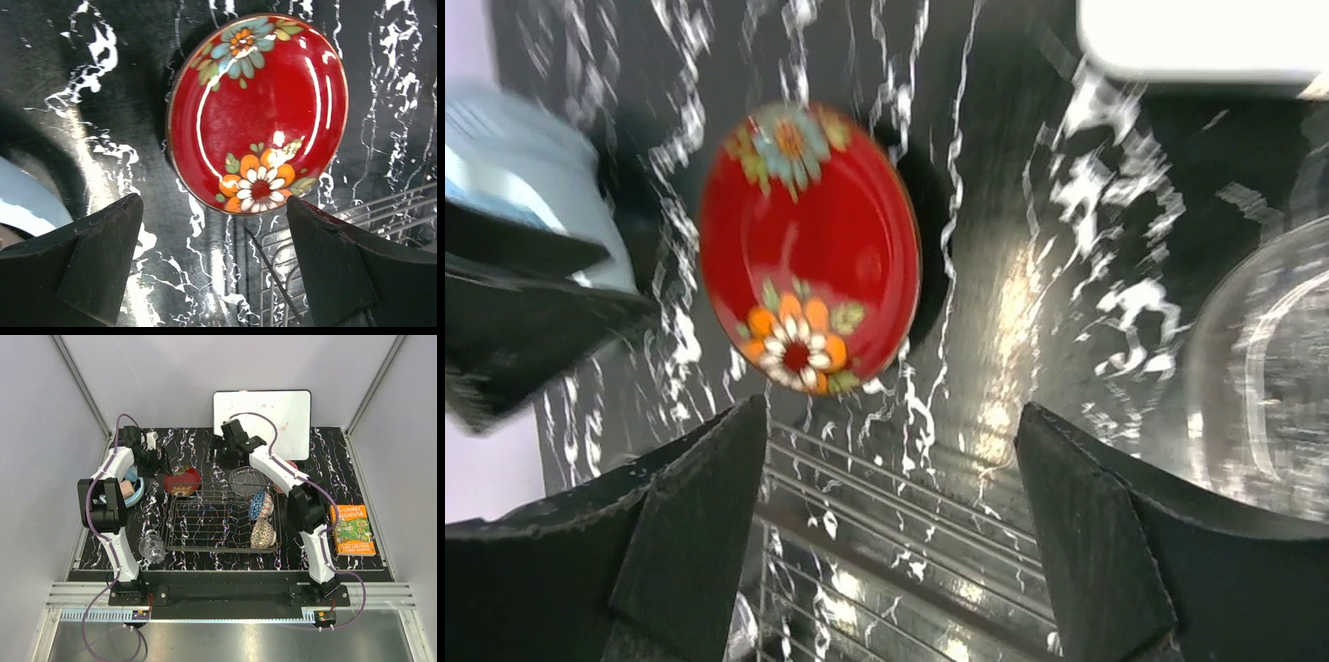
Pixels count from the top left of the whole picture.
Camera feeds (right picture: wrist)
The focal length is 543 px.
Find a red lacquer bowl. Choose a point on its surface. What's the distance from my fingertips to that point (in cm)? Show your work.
Where the fingertips would meet: at (886, 408), depth ≈ 14.9 cm
Red lacquer bowl: at (807, 248), depth ≈ 30.9 cm
Ahead = object depth − fingertip depth = 30.9 − 14.9 = 16.0 cm
Right of the fingertips ≈ -4.7 cm
Down from the fingertips ≈ -7.0 cm
Distance = √(ahead² + right² + down²) = √(16.0² + (-4.7)² + (-7.0)²) = 18.1 cm
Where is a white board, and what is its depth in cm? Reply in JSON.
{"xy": [1198, 34], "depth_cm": 17.3}
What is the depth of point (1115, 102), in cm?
21.8
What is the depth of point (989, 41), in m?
0.237
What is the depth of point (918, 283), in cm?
26.3
